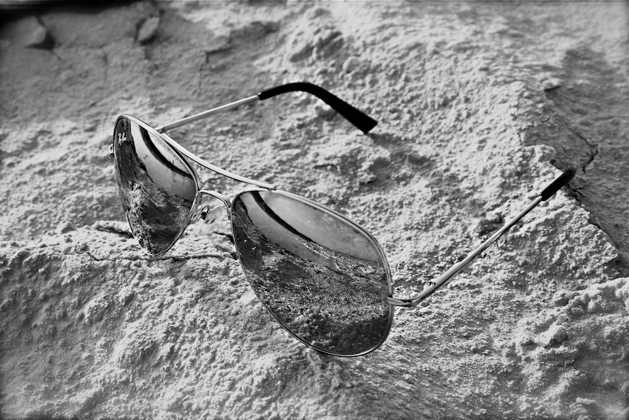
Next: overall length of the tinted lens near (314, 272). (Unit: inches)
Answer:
Looks like 2.8 inches.
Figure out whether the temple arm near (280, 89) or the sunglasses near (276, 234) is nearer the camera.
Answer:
It looks like the sunglasses is nearer.
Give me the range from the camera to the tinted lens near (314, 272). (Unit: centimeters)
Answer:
Roughly 31.6 centimeters from the viewpoint.
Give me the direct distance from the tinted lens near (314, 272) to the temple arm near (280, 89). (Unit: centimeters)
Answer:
Around 13.3 centimeters, point to point.
